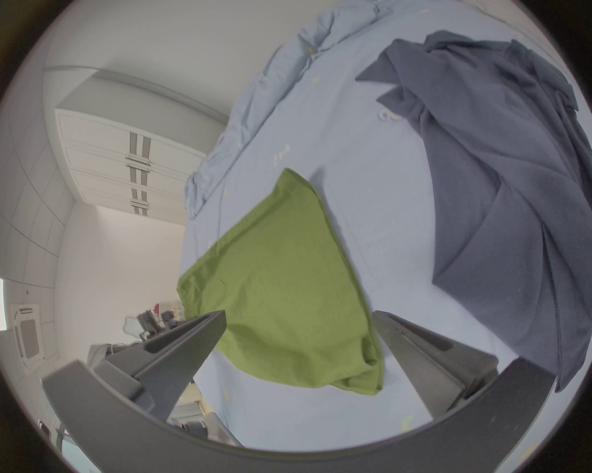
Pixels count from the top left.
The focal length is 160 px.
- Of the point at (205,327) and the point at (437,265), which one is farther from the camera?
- From the camera's viewpoint, the farther of the point at (437,265) and the point at (205,327) is the point at (437,265).
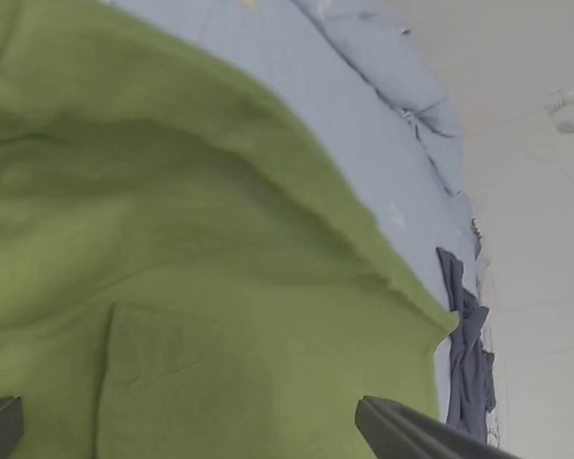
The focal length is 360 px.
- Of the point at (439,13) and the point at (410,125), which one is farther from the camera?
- From the camera's viewpoint, the farther of the point at (410,125) and the point at (439,13) is the point at (439,13).
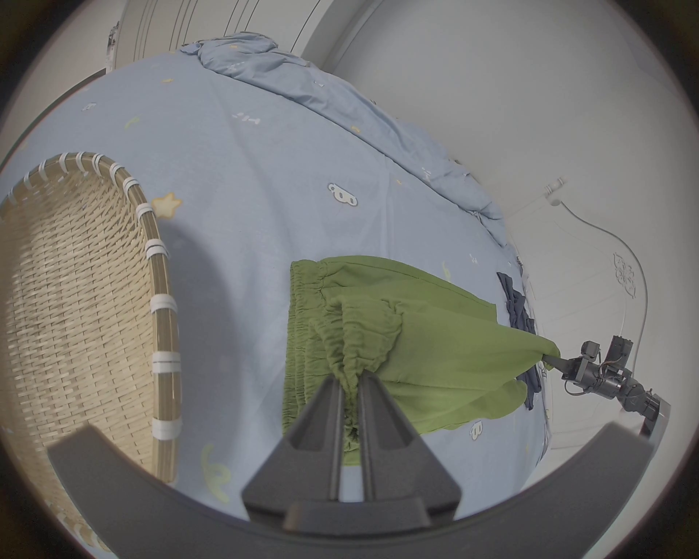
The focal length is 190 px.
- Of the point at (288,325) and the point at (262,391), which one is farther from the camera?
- From the camera's viewpoint, the farther of the point at (262,391) and the point at (288,325) is the point at (288,325).
